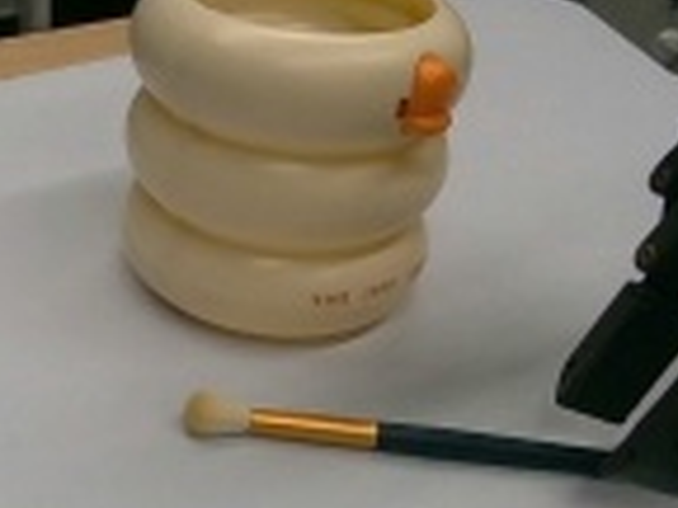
Prompt: what depth is the surface at x=642, y=138 at
Response: 52.3 cm.

Prompt: hey which is further back, the surface at x=619, y=105 or the surface at x=247, y=54
Response: The surface at x=619, y=105.

Prompt: Using depth, how far is the surface at x=666, y=420 from the surface at x=619, y=105?
Response: 31.5 cm.

Prompt: From the surface at x=247, y=54, how far is the surface at x=642, y=138?
Response: 29.7 cm.

Prompt: whether the surface at x=576, y=420 is farther from the viewer than the surface at x=666, y=420
True or false?
Response: True.

